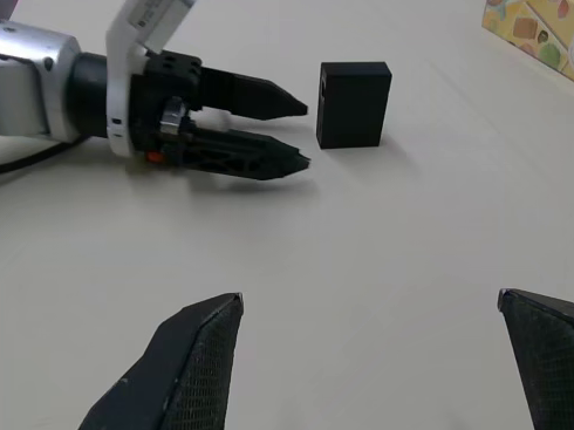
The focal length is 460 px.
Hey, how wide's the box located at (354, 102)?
4.6 cm.

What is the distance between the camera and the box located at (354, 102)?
30.2 cm.

